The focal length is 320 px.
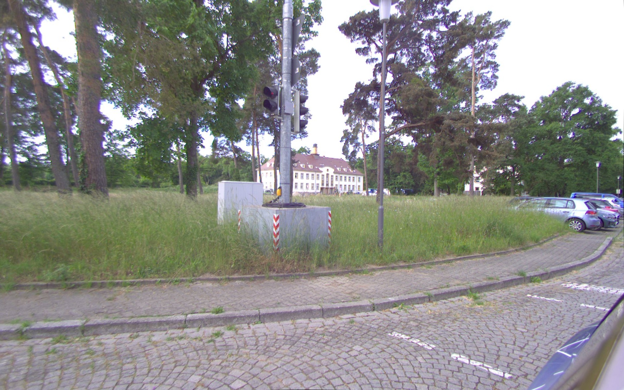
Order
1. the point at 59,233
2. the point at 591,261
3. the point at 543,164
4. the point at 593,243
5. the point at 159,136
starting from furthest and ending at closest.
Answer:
the point at 543,164
the point at 159,136
the point at 593,243
the point at 591,261
the point at 59,233

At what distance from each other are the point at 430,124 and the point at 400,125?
176 cm

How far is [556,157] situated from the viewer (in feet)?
236

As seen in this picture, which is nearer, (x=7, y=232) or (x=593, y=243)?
(x=7, y=232)

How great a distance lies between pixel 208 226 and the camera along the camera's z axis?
6.42 metres

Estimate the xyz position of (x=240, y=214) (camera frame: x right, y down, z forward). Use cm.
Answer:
(-125, 41, 596)

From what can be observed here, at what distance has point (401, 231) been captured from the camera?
25.0 feet

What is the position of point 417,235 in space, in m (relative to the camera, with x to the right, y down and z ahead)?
(2.51, 0.96, 7.36)

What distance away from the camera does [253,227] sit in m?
6.10

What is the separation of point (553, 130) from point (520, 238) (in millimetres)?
84195

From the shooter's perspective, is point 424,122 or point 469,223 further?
point 424,122

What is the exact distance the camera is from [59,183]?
12634 millimetres

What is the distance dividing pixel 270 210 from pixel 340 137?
65.8m

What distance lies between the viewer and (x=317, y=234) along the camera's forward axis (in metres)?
6.38

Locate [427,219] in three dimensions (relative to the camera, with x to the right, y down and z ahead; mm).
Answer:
(3236, 744, 8698)

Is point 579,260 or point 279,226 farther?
point 579,260

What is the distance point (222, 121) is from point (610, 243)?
58.3 ft

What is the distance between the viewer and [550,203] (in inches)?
528

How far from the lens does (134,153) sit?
17444 millimetres

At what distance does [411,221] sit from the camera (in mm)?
8103

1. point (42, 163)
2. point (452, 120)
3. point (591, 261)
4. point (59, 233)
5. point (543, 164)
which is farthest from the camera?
point (42, 163)

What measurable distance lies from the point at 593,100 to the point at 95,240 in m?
91.0

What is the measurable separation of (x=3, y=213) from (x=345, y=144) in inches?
2628
